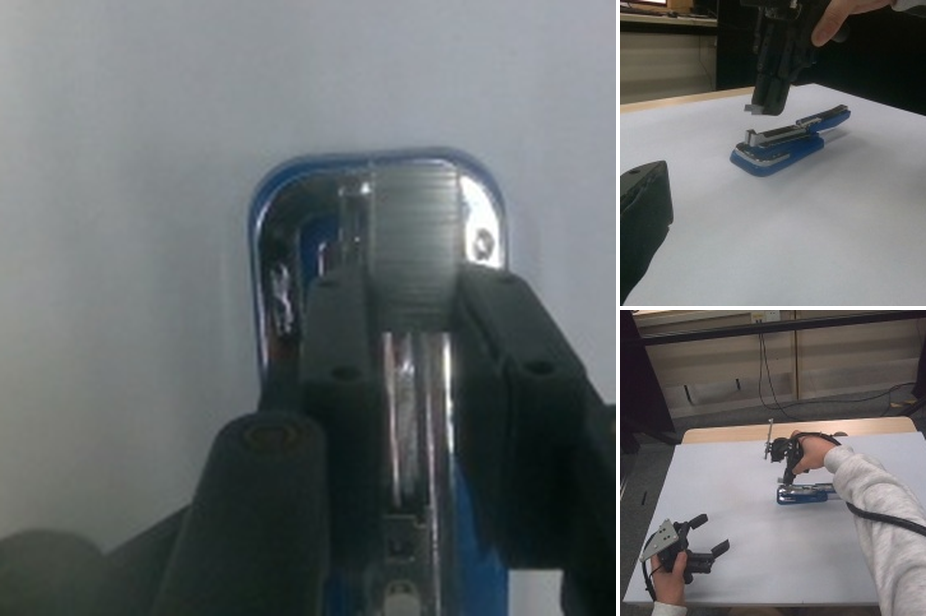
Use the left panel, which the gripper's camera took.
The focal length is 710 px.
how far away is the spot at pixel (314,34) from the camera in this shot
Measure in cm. 15.8 cm
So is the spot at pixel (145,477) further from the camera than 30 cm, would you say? no
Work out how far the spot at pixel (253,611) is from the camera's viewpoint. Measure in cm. 5.0 cm
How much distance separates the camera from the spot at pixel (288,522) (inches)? 2.3 in
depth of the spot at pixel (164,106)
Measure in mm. 162 mm
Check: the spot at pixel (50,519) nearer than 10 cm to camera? no
